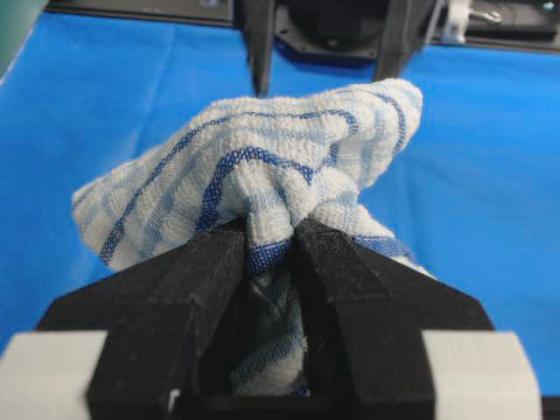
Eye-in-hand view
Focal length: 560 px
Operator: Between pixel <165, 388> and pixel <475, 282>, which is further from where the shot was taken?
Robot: pixel <475, 282>
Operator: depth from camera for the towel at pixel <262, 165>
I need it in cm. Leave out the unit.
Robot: 13.5
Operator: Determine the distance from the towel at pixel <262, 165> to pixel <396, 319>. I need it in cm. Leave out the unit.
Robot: 5.8
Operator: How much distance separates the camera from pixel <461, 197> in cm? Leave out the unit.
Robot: 52.4
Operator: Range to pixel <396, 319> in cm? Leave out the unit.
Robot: 8.9
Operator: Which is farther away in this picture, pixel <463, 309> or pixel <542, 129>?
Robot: pixel <542, 129>
